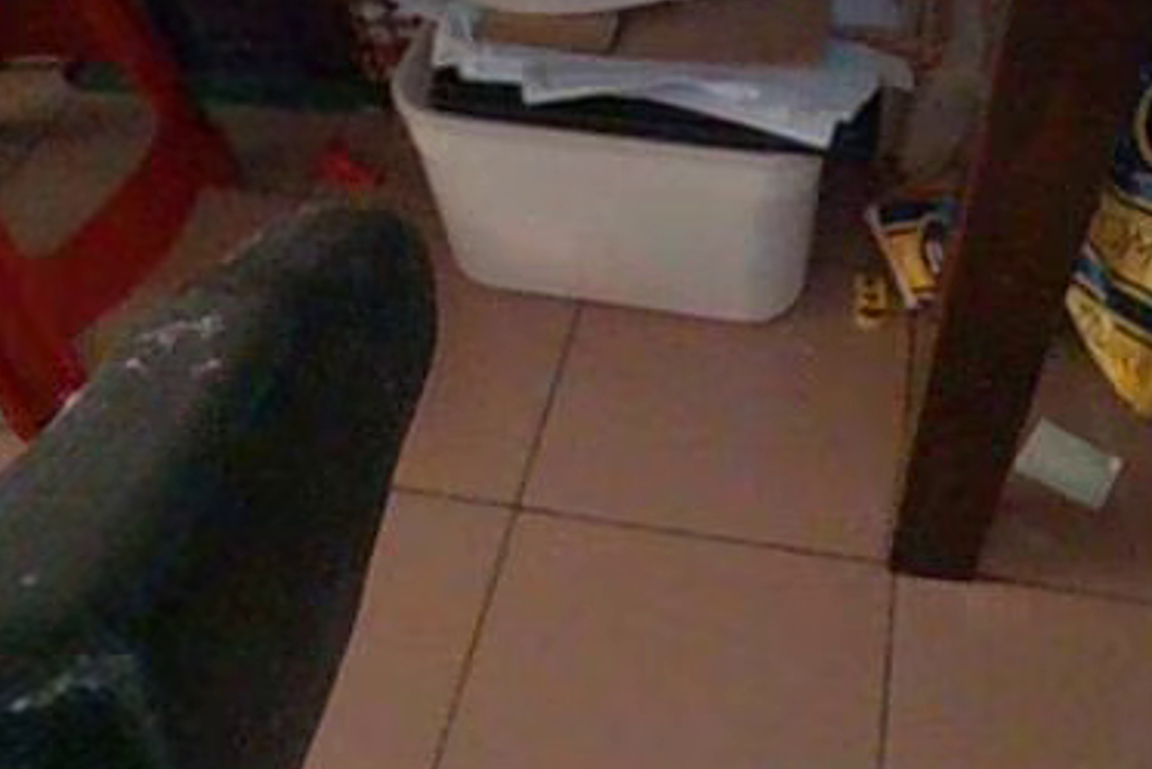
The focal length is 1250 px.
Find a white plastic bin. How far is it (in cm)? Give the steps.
Pixel: (677, 226)
Edge pixels: (418, 148), (805, 267)
Size in the image = √((805 - 418)² + (267 - 148)²) = 405 px
Physical size ≈ 29.4 cm
Depth = focal length × physical size / size in the image = 1250 × 29.4 / 405 = 90.7 cm
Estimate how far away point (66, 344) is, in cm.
84.1
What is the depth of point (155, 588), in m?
0.059
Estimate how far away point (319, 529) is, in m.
0.077
